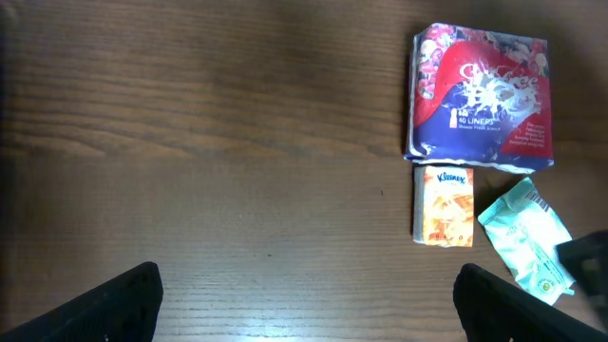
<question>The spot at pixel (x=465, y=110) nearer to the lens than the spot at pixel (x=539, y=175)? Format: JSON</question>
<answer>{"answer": true}</answer>
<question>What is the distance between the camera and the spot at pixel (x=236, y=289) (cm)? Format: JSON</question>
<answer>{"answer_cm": 28.1}</answer>
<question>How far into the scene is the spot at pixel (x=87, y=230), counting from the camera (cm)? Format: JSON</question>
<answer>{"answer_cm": 26.6}</answer>
